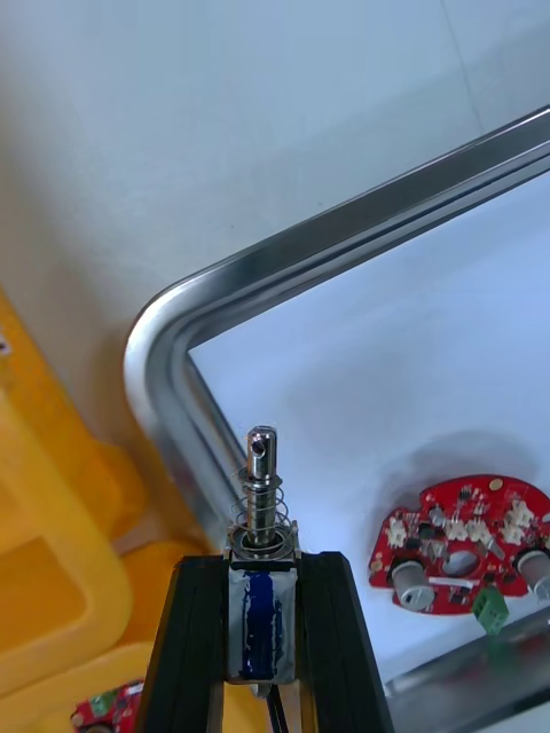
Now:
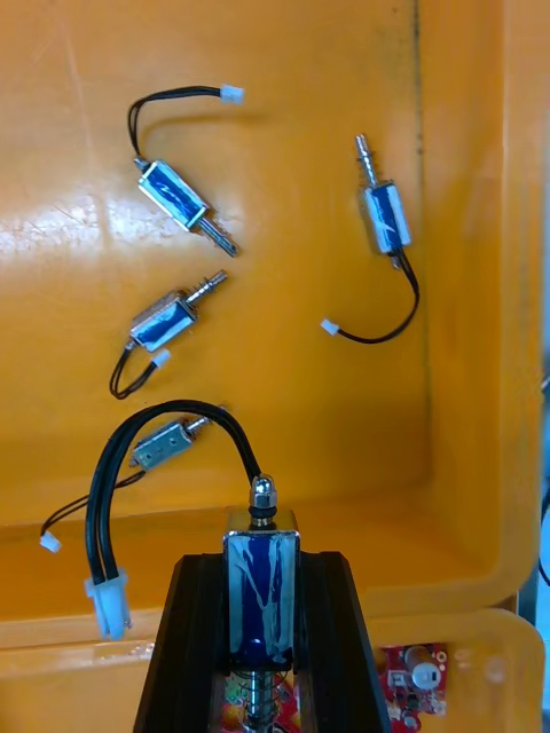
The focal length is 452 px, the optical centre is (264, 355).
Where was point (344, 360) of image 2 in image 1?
out of view
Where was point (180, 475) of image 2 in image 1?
out of view
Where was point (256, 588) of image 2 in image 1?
moved
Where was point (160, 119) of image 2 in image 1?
out of view
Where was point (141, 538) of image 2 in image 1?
out of view
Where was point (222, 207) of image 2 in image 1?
out of view
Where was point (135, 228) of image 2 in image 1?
out of view
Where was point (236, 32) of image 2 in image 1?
out of view
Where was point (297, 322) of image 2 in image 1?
out of view
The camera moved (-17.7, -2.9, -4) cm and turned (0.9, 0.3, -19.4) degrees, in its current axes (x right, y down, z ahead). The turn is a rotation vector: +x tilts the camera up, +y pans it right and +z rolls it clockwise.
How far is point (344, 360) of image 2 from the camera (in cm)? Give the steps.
Match in image 1: out of view, so can't triangulate
Depth by eye ≈ 23.1 cm
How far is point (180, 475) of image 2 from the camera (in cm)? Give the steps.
Match in image 1: out of view, so can't triangulate
Depth by eye ≈ 24.7 cm
